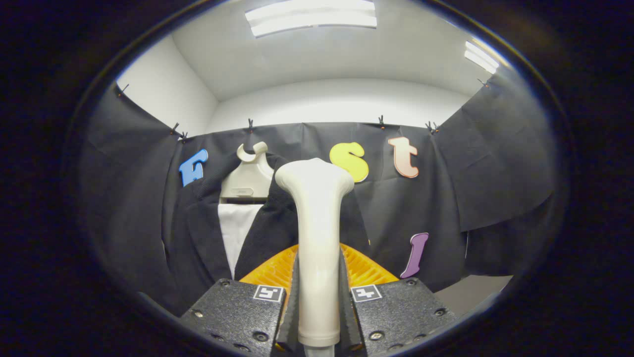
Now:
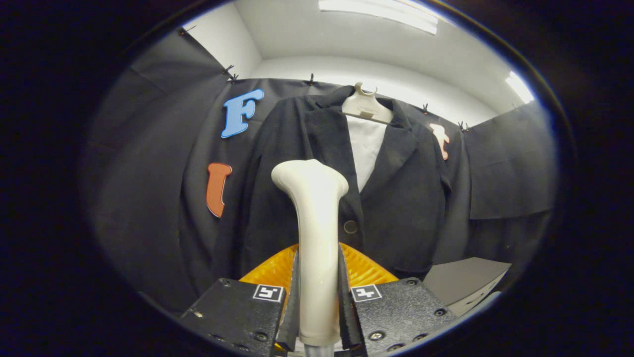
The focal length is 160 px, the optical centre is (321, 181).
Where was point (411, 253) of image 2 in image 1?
hidden
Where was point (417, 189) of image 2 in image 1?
hidden
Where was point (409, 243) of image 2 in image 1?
hidden
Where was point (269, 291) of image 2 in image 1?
on the gripper
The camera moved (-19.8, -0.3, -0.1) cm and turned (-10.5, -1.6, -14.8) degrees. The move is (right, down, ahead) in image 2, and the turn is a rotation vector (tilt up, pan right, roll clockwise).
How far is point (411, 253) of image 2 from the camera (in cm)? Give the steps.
Same point in image 1: hidden, so can't triangulate
Depth: about 21.4 cm
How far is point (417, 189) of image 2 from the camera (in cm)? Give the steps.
Same point in image 1: hidden, so can't triangulate
Depth: about 24.2 cm
